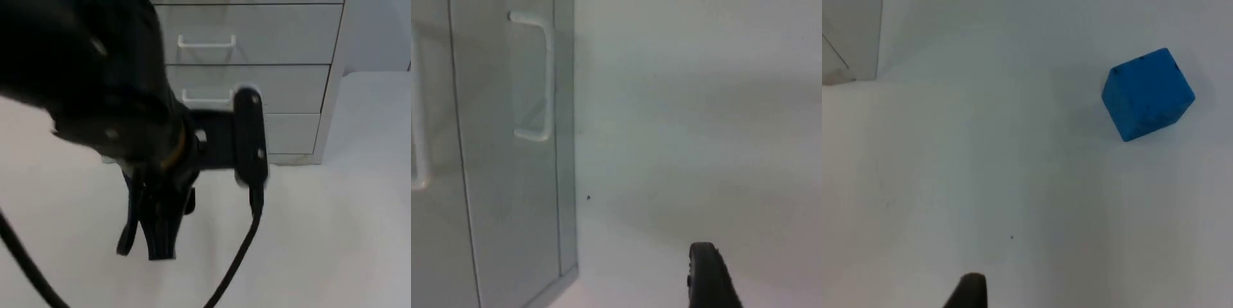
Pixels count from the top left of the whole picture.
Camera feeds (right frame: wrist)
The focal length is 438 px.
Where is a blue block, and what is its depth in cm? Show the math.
Location: (1150, 93)
Opposite edges: (1109, 112), (1183, 75)
Span in the image = √((1183 - 1109)² + (112 - 75)²) = 83 px
Real span ≈ 6.7 cm
Depth = focal length × real span / span in the image = 438 × 6.7 / 83 = 35.4 cm
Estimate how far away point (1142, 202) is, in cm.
37.3
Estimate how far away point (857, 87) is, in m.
0.422
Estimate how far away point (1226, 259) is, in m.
0.355
